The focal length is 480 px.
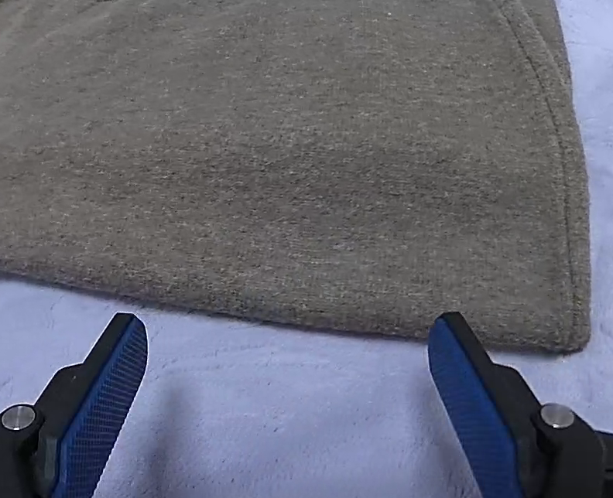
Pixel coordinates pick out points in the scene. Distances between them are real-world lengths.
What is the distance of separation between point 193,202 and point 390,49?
0.394 ft

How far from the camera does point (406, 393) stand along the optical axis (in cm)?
14.5

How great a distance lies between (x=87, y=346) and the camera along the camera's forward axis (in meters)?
0.159

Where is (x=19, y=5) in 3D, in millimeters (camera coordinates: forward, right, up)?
(275, -215, 178)

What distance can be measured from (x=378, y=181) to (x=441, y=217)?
28 millimetres

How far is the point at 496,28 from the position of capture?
0.681 feet

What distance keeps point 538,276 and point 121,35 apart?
24.4 cm

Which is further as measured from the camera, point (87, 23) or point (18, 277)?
point (87, 23)

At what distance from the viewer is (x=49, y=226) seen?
0.583 feet

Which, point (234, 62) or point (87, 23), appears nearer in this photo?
point (234, 62)

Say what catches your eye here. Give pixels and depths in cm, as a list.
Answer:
- olive-brown knit sweater [236, 127]: 19.5 cm

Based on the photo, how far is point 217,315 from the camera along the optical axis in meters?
0.162

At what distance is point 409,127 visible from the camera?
184 mm

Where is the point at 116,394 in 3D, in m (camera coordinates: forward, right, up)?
(0.096, -0.041, -0.033)

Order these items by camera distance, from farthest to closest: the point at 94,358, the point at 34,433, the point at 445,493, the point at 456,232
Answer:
1. the point at 456,232
2. the point at 445,493
3. the point at 94,358
4. the point at 34,433

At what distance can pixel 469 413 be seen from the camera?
9.2 cm

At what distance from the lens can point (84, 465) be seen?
74mm

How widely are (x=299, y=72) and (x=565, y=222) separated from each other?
0.442 feet
